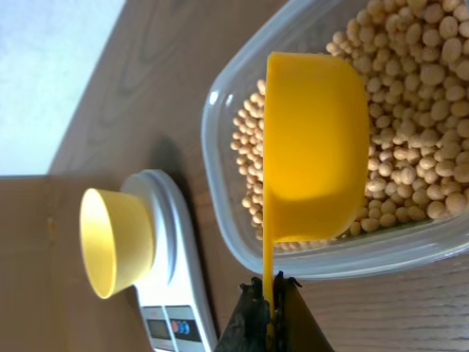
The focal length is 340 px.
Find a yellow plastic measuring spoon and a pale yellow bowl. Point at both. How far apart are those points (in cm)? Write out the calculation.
Yellow plastic measuring spoon: pixel (316, 131), depth ≈ 9.4 cm
Pale yellow bowl: pixel (116, 225), depth ≈ 33.4 cm
Gap across the image ≈ 16.4 cm
Depth gap = 33.4 - 9.4 = 24.0 cm
Total distance = √(gap across the image² + depth gap²) = √(16.4² + 24.0²) = 29.1 cm
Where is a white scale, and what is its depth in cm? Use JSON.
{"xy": [170, 286], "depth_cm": 37.7}
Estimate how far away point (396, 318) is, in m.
0.202
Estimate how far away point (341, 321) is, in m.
0.232
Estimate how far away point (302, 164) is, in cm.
9.4
